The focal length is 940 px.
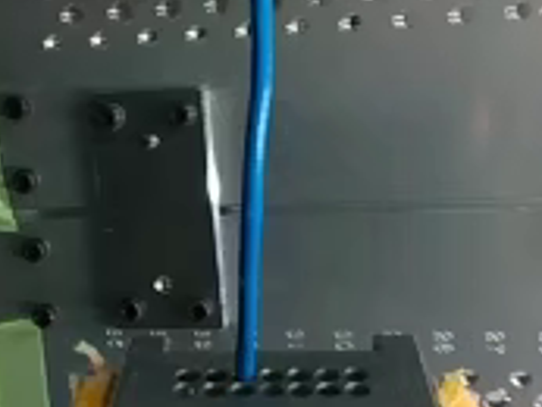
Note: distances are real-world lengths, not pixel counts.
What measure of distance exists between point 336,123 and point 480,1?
0.068 m

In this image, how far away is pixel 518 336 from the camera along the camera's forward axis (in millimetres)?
368

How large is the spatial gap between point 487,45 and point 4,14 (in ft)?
0.623

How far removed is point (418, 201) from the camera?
14.42 inches

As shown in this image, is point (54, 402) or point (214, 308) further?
point (54, 402)

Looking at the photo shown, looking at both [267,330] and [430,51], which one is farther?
[267,330]

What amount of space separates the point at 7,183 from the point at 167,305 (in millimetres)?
85

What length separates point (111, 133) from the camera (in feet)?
1.252

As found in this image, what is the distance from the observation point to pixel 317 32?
1.188 ft

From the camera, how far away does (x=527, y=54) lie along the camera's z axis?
0.349m

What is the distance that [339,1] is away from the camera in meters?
0.358

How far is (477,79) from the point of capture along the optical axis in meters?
0.354

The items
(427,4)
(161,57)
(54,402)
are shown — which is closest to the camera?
(427,4)

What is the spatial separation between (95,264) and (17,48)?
9.3cm

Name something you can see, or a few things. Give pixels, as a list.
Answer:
- dark holed block (277, 392)

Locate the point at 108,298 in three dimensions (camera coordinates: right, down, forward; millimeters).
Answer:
(-70, 41, 400)

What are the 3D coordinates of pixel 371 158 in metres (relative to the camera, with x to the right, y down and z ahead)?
(0.039, -0.017, 0.367)

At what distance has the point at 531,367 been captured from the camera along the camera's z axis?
1.211ft
